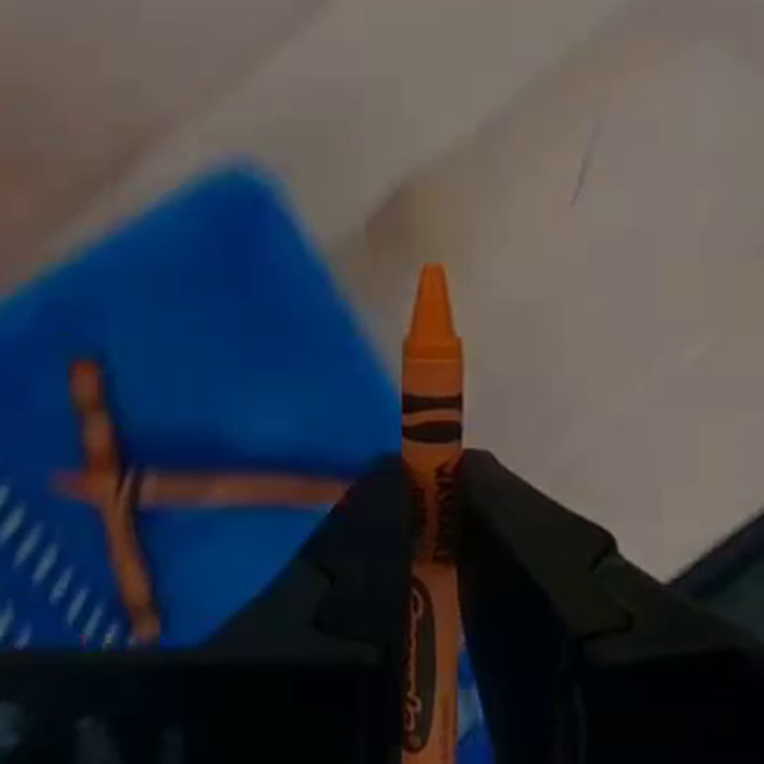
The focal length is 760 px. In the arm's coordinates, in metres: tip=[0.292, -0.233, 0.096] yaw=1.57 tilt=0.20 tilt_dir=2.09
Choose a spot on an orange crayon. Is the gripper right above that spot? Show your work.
Orange crayon: at (430, 370)
Going straight down, the gripper lands at: (344, 332)
Gap right in the image ≈ -0.003 m
Gap up in the image ≈ 0.019 m (measured in the arm's xy plane; from this camera angle, the point appears below the landing spot)
Image right, in the arm's axes = (cos(yaw), sin(yaw)) = (cos(1.57), sin(1.57)) = (0.001, 1.000)
Image up, in the arm's axes = (-sin(yaw), cos(yaw)) = (-1.000, 0.001)
Move = gap right × image right + gap up × image up = -0.003 × (0.001, 1.000) + 0.019 × (-1.000, 0.001) = (-0.019, -0.003) m
Goal = tip + move = (0.292, -0.233) + (-0.019, -0.003) = (0.273, -0.236) m
Distance to move = √((-0.019)² + (-0.003)²) = 0.019 m
Lined up (within 0.02 m)? 0.019 < 0.02, so yes
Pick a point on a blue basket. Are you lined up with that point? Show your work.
Blue basket: at (19, 507)
Going straight down, the gripper lands at: (344, 332)
Gap right in the image ≈ -0.087 m
Gap up in the image ≈ -0.042 m
Image right, in the arm's axes = (cos(yaw), sin(yaw)) = (cos(1.57), sin(1.57)) = (0.001, 1.000)
Image up, in the arm's axes = (-sin(yaw), cos(yaw)) = (-1.000, 0.001)
Move = gap right × image right + gap up × image up = -0.087 × (0.001, 1.000) + (-0.042) × (-1.000, 0.001) = (0.042, -0.087) m
Goal = tip + move = (0.292, -0.233) + (0.042, -0.087) = (0.334, -0.320) m
Distance to move = √(0.042² + (-0.087)²) = 0.097 m
Lined up (within 0.02 m)? 0.097 ≥ 0.02, so no
